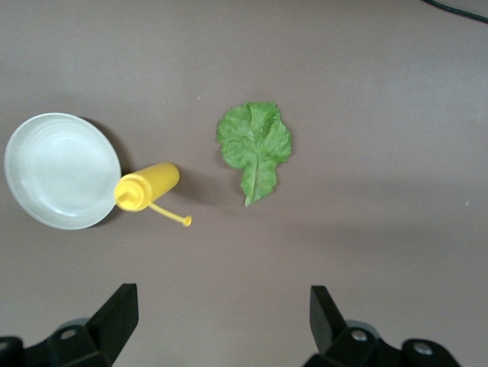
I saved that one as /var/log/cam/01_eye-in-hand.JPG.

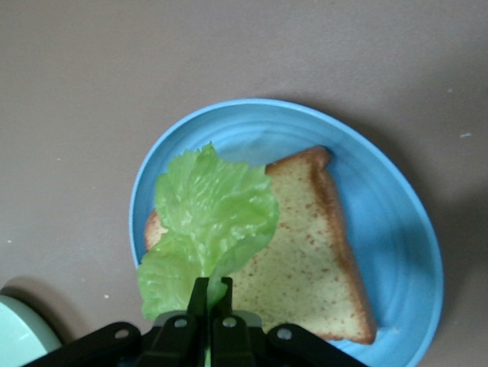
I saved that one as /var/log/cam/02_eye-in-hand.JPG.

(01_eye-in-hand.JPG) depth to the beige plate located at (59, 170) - 51 cm.
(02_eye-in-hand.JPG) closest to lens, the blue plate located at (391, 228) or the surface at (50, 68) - The blue plate located at (391, 228).
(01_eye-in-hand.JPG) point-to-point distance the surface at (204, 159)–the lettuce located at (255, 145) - 9 cm.
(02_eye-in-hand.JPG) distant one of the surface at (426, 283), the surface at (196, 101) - The surface at (196, 101).
